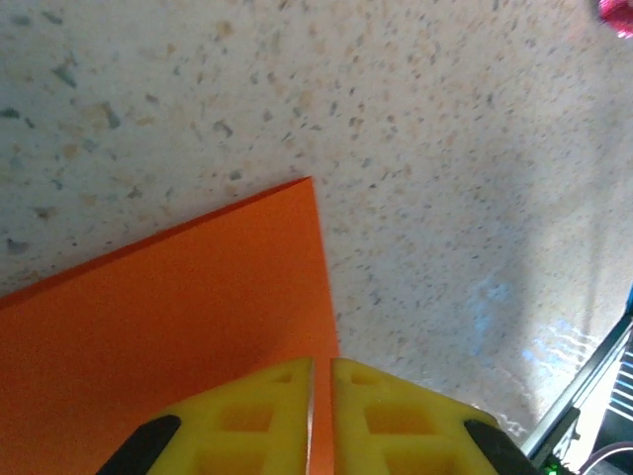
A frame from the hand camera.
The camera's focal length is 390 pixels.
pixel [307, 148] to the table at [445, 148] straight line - 6 cm
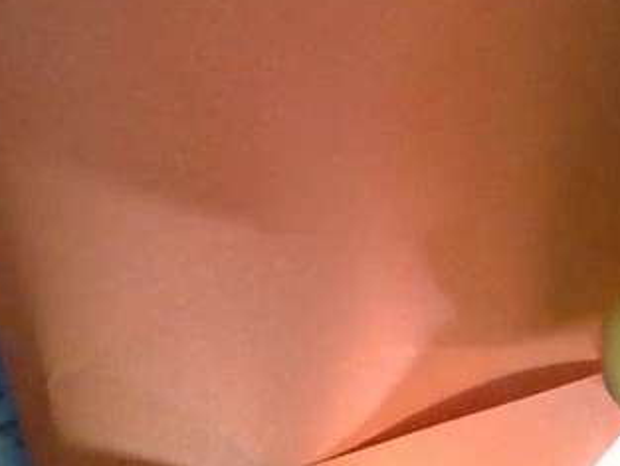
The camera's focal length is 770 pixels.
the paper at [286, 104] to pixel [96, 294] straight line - 3 cm
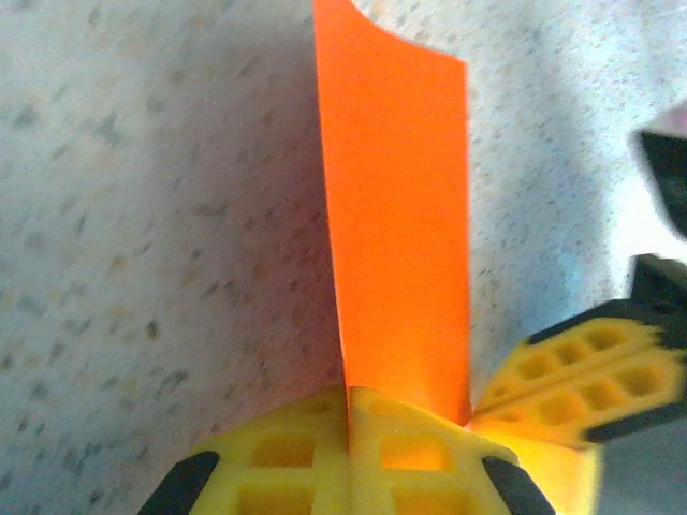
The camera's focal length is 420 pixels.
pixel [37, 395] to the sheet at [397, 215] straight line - 9 cm
